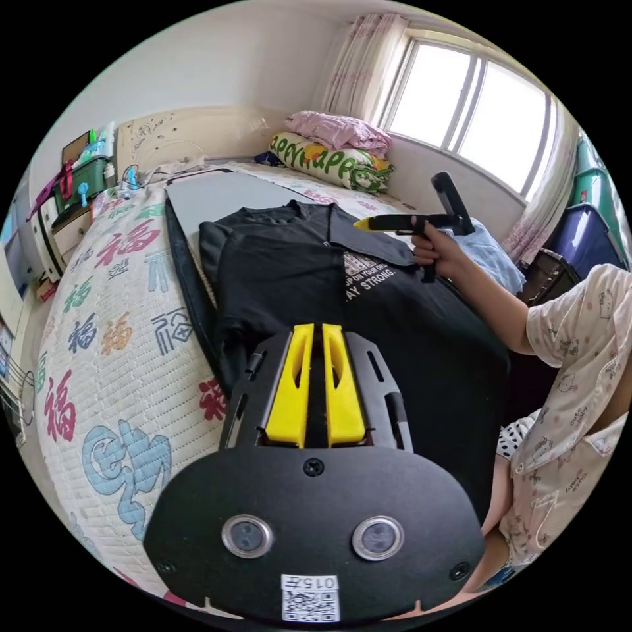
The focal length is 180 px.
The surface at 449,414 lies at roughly 11 inches from the camera.
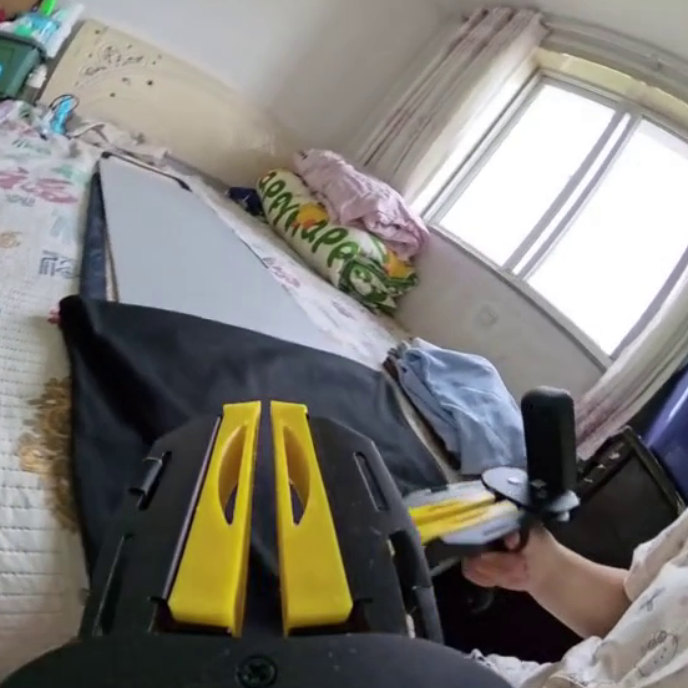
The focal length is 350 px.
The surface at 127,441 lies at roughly 12 inches from the camera.
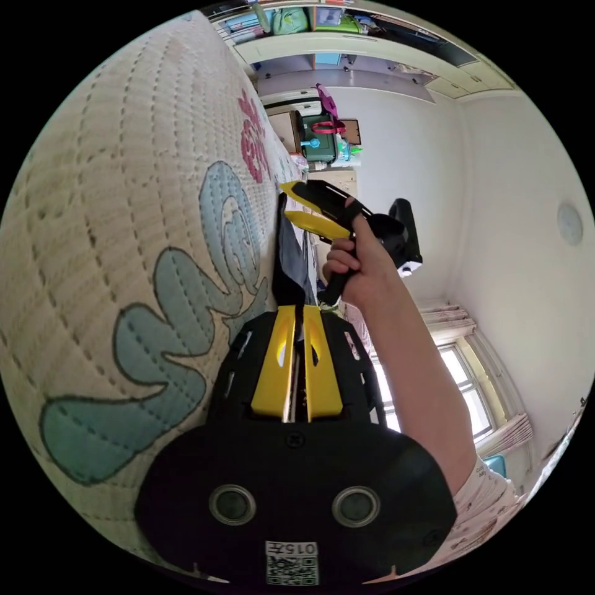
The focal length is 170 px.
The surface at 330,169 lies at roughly 83 inches from the camera.
